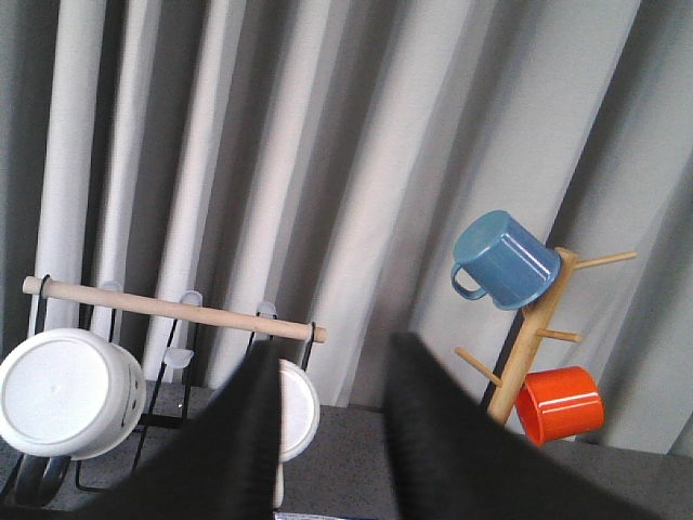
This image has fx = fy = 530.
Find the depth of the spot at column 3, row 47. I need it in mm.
489 mm.
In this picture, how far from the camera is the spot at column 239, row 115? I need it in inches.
21.9 in.
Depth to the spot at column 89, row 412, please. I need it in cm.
36.6 cm.
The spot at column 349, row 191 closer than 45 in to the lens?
Yes.
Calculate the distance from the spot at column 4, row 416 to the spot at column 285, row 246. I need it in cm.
30.3 cm.
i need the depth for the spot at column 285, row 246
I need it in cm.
59.1 cm.
